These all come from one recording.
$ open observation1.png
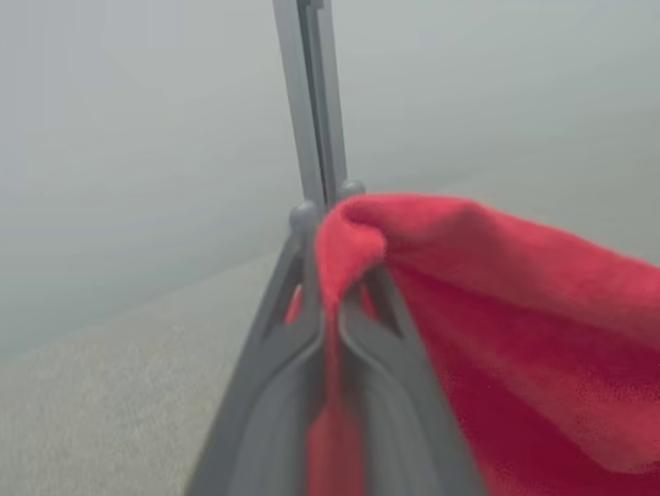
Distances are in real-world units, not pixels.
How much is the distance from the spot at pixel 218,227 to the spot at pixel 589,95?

Roughly 62 cm in a straight line.

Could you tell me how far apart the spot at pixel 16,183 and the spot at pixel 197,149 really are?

It's about 18 cm.

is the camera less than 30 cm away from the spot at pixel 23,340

No

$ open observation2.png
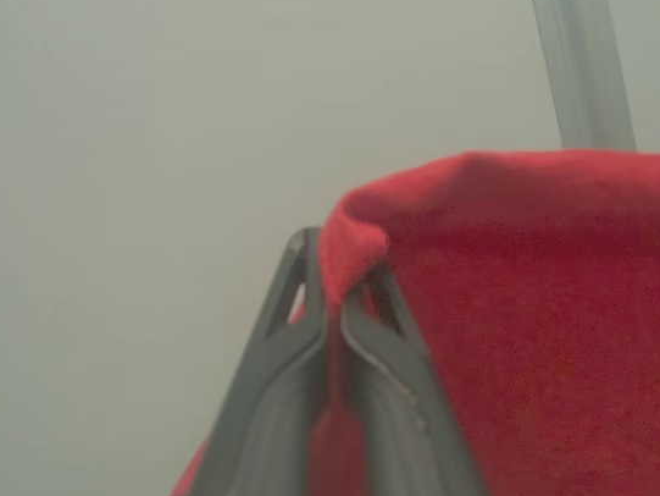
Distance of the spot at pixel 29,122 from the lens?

The spot at pixel 29,122 sits about 39 cm away.

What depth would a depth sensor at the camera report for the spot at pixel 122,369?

Somewhere near 42 cm.

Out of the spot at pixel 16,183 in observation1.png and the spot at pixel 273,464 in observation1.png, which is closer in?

Should be the spot at pixel 273,464 in observation1.png.

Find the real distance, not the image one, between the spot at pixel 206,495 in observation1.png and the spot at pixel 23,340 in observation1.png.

The distance is about 67 cm.

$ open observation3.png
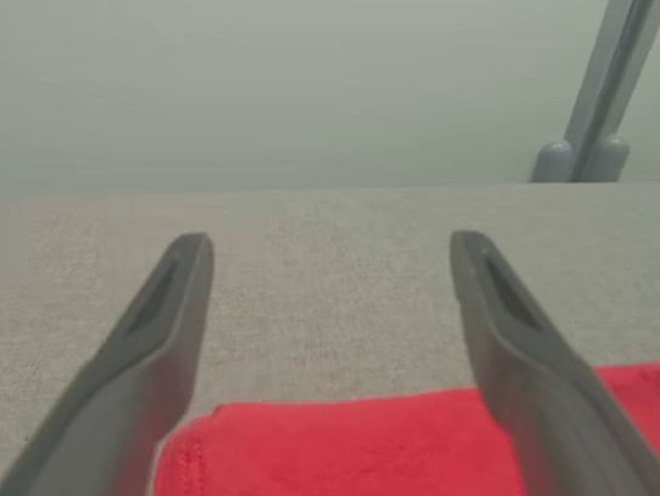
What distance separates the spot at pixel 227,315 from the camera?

Maybe 28 cm.

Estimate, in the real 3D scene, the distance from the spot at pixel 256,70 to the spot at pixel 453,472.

Around 45 cm, point to point.

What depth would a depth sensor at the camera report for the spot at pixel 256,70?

The spot at pixel 256,70 sits about 57 cm away.

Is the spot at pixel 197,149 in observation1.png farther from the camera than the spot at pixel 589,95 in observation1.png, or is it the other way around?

That would be the spot at pixel 589,95 in observation1.png.

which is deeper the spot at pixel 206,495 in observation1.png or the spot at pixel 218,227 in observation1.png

The spot at pixel 218,227 in observation1.png is the farther one.

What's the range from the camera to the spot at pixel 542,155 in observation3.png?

It's roughly 69 cm from the lens.

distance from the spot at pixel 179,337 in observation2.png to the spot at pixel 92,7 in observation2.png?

Straight line: 23 cm.

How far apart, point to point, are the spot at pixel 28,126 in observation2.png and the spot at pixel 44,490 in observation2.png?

Approximately 25 cm.

